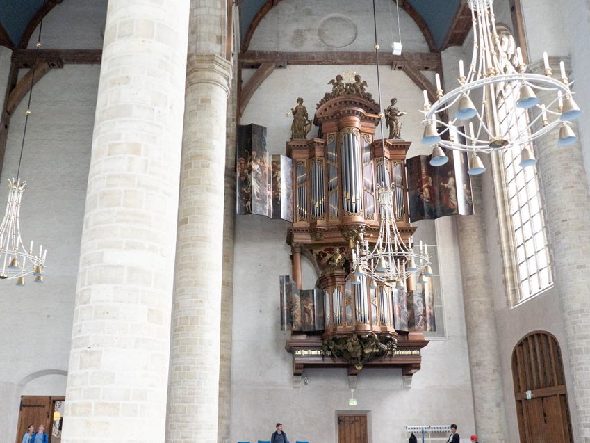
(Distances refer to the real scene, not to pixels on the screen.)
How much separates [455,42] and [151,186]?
15.5 m

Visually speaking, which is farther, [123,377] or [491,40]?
[491,40]

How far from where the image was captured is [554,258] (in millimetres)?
12121

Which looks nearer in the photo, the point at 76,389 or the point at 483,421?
the point at 76,389

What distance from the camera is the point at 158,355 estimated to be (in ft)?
16.9

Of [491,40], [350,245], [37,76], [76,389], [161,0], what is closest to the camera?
[76,389]

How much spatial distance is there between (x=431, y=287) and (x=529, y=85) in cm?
912

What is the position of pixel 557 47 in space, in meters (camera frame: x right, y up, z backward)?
(5.56, 3.68, -13.37)

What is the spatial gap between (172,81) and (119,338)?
8.03 feet

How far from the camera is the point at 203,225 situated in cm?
1032

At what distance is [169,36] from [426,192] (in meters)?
11.4

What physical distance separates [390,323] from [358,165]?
13.5 feet

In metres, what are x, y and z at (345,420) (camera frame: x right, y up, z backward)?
(1.29, -5.06, -16.08)

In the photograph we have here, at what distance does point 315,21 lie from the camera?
19503 millimetres

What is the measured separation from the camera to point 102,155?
5.49 metres

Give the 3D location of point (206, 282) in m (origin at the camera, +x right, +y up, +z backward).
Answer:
(-1.40, -0.96, -9.99)

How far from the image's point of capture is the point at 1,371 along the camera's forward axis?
1595 cm

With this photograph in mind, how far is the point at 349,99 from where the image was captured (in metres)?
16.6

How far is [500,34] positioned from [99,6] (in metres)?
11.7

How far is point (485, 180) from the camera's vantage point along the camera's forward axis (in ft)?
56.9

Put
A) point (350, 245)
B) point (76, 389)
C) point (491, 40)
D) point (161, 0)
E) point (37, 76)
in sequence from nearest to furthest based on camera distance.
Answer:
point (76, 389)
point (161, 0)
point (491, 40)
point (350, 245)
point (37, 76)

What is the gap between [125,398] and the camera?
15.9ft

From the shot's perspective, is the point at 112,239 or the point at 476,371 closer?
the point at 112,239
